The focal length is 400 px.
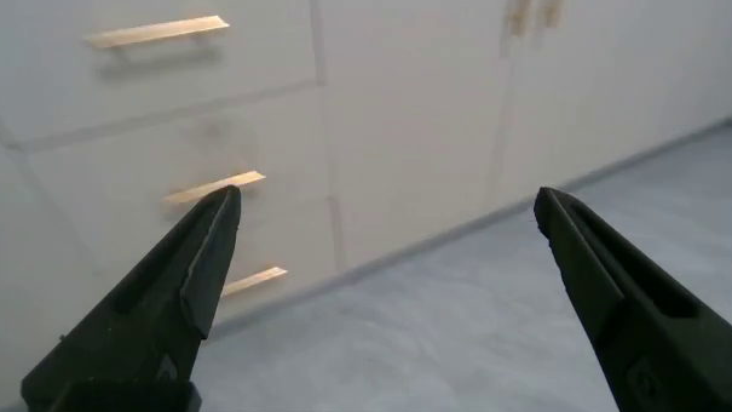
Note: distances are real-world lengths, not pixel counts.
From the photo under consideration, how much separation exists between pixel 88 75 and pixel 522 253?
98.3 cm

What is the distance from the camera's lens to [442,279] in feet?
3.22

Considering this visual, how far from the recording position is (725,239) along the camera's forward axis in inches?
43.13

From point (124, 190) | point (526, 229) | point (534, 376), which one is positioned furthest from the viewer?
point (526, 229)

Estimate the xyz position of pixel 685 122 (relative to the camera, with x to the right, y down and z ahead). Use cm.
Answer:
(112.9, -29.3, 140.5)

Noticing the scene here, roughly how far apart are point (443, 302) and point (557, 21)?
2.131ft

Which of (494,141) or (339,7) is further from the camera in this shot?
(494,141)

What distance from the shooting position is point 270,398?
0.76m

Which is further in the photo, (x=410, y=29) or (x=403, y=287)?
(x=403, y=287)

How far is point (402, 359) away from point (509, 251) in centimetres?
42.7

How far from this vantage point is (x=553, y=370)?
836 millimetres

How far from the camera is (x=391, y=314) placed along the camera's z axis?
35.72 inches

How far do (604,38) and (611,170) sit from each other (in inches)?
20.77

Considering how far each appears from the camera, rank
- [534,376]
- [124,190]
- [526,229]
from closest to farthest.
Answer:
[124,190]
[534,376]
[526,229]

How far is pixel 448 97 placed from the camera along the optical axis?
784 millimetres

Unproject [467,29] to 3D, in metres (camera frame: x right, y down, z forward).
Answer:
(0.182, -0.316, 0.711)

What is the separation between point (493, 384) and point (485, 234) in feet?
1.34

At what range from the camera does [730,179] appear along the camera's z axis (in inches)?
50.29

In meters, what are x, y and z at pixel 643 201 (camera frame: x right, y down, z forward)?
(0.830, -0.012, 1.190)

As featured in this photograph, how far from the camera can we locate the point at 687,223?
113.5 centimetres

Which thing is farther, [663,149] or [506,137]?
[663,149]

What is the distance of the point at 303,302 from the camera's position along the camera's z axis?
3.038 feet

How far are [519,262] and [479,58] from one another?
53.3 centimetres
